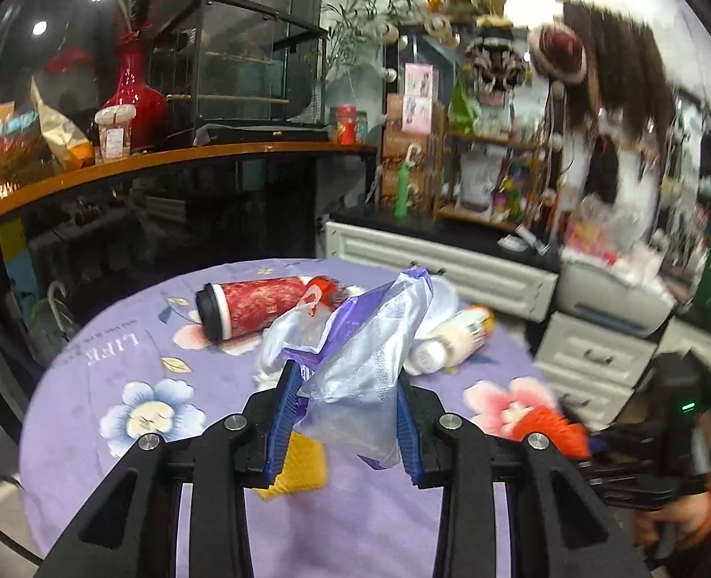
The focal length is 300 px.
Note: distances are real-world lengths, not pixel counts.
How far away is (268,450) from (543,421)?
0.856ft

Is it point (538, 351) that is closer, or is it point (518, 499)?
point (518, 499)

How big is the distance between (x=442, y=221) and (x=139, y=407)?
1018 mm

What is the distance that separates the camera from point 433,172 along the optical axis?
3.456ft

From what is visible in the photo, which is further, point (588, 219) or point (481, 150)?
point (481, 150)

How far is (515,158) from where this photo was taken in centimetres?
90.0

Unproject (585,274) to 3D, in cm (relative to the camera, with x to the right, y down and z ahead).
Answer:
(61.8, -4.0, 62.5)

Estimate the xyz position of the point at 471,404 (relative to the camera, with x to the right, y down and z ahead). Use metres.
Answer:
(0.143, 0.140, 0.327)

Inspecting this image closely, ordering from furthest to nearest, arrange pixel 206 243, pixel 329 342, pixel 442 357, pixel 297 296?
pixel 206 243, pixel 297 296, pixel 442 357, pixel 329 342

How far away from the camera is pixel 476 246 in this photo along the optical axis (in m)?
0.818

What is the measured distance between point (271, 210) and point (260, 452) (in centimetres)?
170.9

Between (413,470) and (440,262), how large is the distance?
86.1cm

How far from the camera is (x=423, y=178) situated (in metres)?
1.076

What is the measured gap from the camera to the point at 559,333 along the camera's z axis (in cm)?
75.0

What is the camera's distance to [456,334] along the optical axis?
368 millimetres

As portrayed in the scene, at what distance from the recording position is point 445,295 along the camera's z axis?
45.7 cm

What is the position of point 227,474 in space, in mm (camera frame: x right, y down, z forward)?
(-29, 43, 54)

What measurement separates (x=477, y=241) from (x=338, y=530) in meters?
0.836

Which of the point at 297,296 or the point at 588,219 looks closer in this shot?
the point at 297,296

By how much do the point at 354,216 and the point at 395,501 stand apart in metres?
0.919

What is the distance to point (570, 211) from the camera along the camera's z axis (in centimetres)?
87.8

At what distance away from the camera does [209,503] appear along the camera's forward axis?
4.4cm

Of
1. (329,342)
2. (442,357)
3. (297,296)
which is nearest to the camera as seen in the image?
(329,342)
